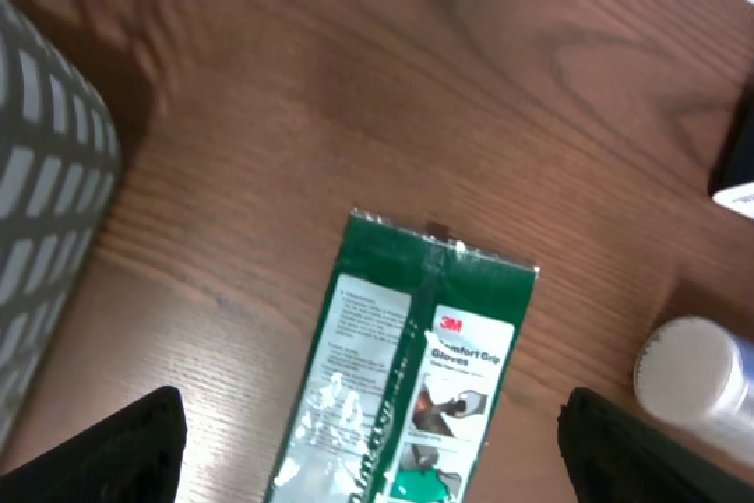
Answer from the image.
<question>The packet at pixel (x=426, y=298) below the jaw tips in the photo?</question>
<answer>No</answer>
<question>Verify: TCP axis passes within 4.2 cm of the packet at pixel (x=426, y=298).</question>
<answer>No</answer>
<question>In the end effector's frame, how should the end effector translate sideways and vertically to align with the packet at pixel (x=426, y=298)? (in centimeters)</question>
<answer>3.7 right and 9.3 down</answer>
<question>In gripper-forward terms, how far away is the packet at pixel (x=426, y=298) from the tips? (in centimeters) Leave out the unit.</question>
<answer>19.4</answer>
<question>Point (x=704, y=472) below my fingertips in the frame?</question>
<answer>Yes</answer>
